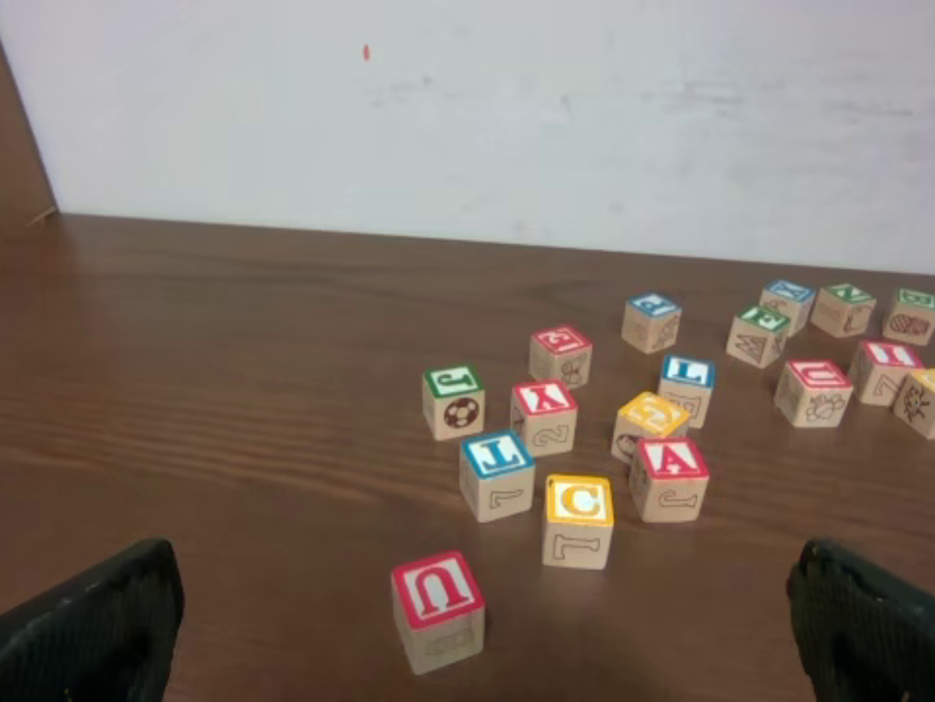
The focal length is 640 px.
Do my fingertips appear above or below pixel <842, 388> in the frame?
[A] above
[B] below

[B] below

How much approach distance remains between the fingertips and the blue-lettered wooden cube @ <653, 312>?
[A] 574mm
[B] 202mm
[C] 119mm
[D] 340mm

[D] 340mm

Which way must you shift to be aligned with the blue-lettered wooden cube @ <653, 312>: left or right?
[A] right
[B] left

[A] right

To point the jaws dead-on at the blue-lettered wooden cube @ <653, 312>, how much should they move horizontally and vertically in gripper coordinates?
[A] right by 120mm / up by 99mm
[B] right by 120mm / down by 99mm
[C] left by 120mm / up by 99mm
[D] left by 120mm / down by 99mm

[B] right by 120mm / down by 99mm

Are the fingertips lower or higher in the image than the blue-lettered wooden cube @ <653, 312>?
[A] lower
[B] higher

[A] lower

